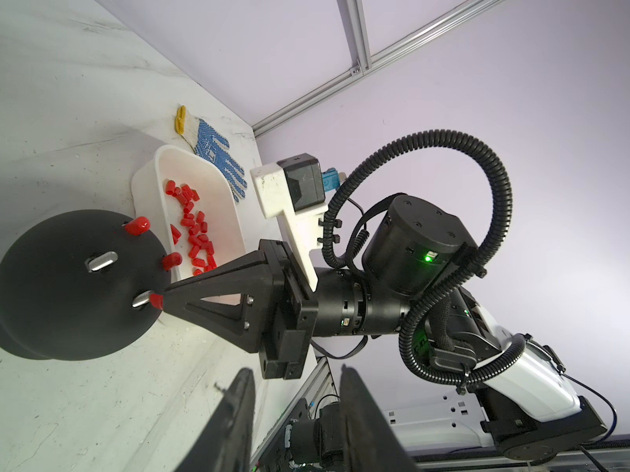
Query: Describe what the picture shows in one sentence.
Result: A black robot gripper holds a small red cap at a metal peg on a round black object, beside a white bin of red pieces and a blue and white glove on a pale marble-patterned table.
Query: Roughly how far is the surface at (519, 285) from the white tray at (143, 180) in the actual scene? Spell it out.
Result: eight hundred twenty-two millimetres
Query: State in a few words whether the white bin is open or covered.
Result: Open, with no lid
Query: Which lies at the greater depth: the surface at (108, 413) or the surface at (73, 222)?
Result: the surface at (108, 413)
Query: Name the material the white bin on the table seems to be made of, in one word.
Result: Plastic
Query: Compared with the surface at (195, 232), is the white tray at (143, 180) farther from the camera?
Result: nope
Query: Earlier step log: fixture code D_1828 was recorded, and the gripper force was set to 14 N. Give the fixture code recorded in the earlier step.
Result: D_1828
